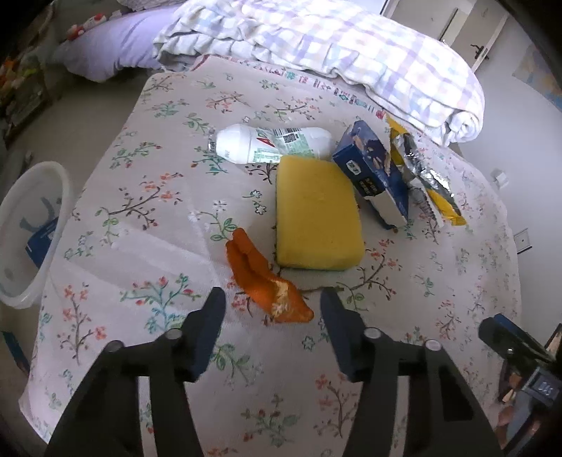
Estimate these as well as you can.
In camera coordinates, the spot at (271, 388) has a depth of 0.12 metres.
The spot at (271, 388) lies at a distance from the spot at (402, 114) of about 0.41 metres.
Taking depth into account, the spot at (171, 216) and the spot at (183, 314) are 0.07 metres apart.
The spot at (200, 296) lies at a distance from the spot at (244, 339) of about 0.04 metres.
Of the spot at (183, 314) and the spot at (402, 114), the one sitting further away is the spot at (402, 114).
